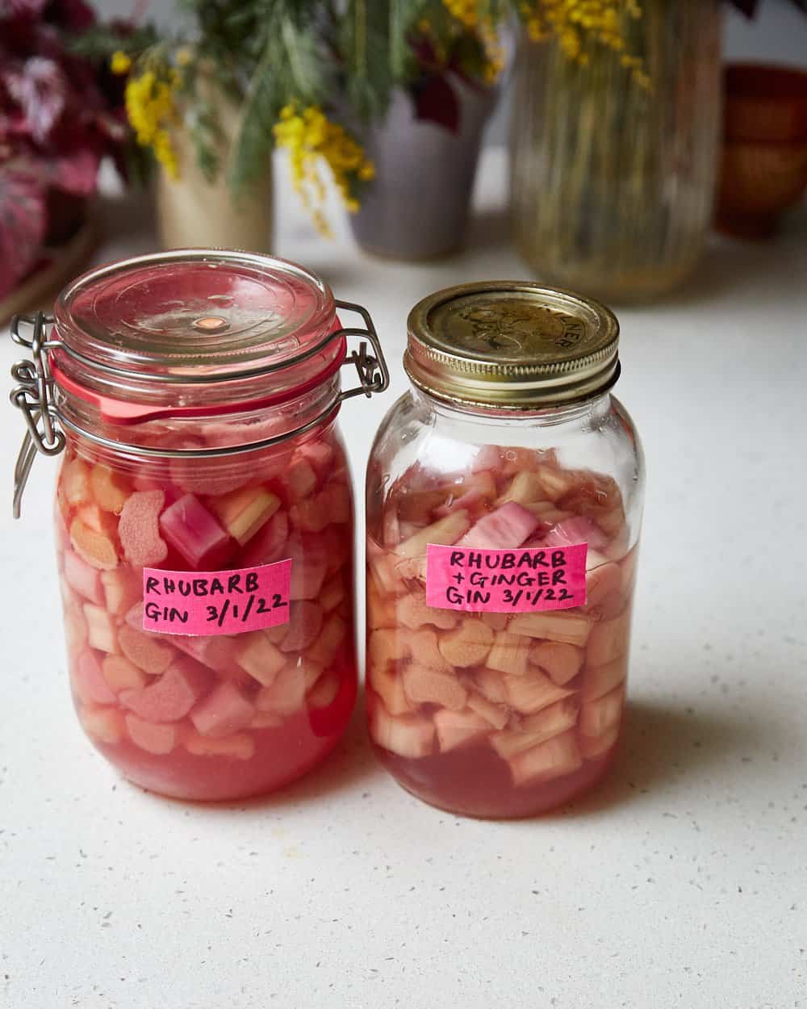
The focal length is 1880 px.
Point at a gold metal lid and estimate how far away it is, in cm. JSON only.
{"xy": [511, 345], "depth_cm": 64.0}
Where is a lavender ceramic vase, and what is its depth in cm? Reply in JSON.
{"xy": [420, 177], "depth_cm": 106.3}
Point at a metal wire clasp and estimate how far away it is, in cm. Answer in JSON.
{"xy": [48, 411], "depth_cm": 65.6}
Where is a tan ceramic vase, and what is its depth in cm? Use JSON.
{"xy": [213, 200], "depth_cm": 103.3}
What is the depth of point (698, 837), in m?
0.695
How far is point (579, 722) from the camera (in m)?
0.676
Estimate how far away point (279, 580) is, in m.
0.654
